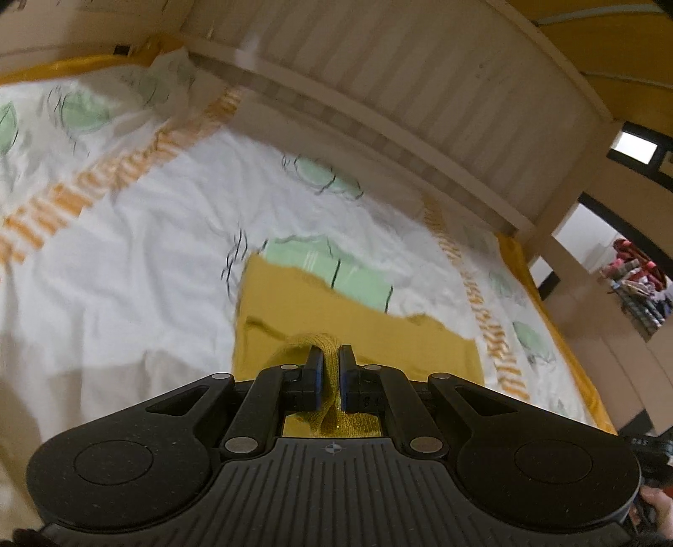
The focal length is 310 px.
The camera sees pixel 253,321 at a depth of 35 centimetres.
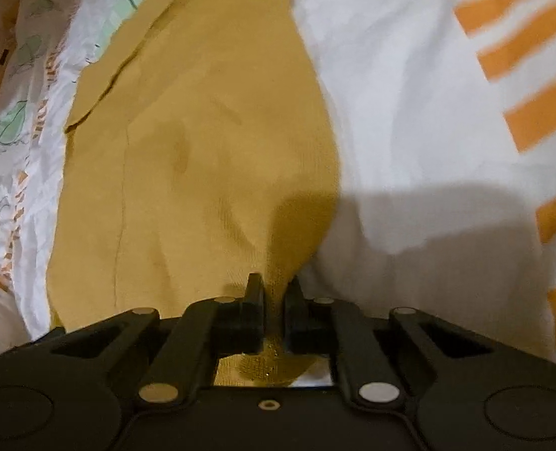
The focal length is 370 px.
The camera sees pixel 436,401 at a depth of 5 centimetres.
